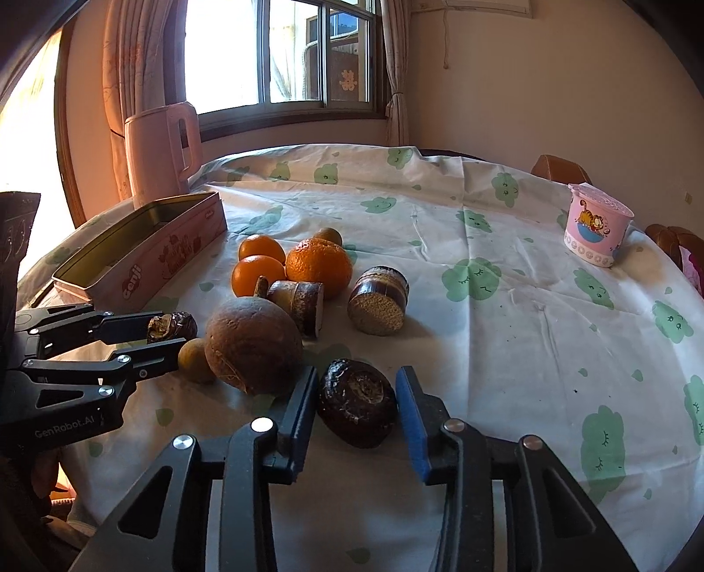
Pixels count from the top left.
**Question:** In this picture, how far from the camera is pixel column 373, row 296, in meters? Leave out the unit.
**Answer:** 0.146

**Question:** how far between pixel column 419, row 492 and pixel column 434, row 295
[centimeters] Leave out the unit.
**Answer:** 13.4

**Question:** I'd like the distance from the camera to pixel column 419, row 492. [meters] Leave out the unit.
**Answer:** 0.088

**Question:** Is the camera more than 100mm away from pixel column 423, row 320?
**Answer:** Yep.

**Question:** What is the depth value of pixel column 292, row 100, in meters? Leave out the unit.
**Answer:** 1.353

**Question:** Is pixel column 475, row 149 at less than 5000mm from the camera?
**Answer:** Yep.

